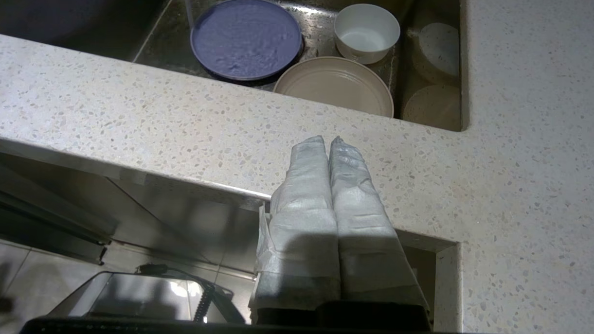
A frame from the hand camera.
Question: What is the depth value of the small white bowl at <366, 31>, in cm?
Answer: 60.2 centimeters

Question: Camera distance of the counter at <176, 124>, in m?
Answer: 0.255 meters

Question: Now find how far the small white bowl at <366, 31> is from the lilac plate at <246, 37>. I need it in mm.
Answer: 230 millimeters

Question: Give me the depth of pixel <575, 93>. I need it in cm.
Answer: 29.3 centimeters

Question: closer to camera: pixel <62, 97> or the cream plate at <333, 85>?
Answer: Pixel <62, 97>

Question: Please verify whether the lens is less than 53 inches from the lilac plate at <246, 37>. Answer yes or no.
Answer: Yes

